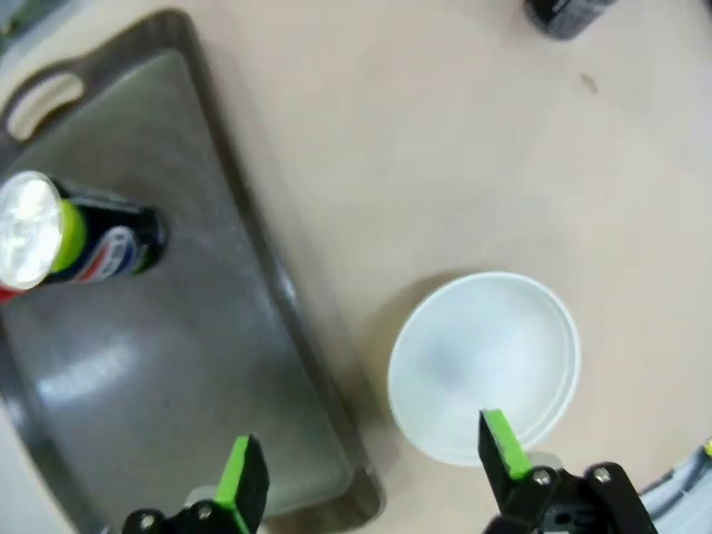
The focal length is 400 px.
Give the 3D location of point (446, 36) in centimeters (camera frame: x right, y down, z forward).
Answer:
(7.0, -17.0, 24.5)

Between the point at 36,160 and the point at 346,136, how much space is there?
0.226 m

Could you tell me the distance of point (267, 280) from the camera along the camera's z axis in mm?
244

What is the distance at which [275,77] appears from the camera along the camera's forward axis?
237 mm

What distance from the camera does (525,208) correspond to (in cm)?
26.1

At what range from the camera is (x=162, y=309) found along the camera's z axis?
0.785 ft

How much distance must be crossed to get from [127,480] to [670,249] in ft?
1.616

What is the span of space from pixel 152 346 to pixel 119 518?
0.169 metres

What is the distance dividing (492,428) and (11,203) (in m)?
0.210

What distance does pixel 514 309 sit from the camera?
9.71 inches

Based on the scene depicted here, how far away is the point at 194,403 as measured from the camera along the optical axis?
0.247 meters

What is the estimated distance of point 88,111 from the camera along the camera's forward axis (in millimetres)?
224

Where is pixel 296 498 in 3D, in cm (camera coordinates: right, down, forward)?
(-3.7, 16.1, 26.0)

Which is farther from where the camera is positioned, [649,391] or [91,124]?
[649,391]

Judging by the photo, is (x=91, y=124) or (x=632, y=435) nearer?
(x=91, y=124)

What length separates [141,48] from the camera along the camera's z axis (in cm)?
22.3

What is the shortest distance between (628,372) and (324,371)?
10.29 inches

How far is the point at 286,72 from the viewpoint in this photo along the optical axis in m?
0.237

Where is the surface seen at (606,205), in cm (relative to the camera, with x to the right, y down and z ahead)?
(20.4, -5.5, 26.9)

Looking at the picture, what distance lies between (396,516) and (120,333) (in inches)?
9.47
